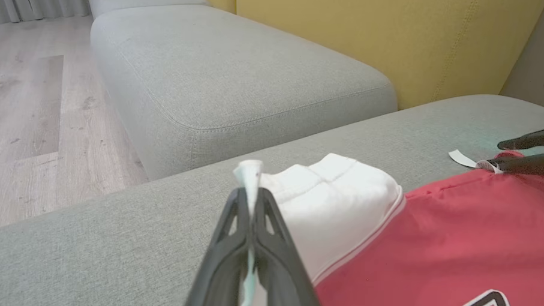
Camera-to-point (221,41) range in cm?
79.4 cm
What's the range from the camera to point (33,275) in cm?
20.1 cm
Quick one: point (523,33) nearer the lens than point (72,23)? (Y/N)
Y
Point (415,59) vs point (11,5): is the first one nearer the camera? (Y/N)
Y
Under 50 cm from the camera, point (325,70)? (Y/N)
N
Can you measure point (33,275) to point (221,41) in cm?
71.2 cm
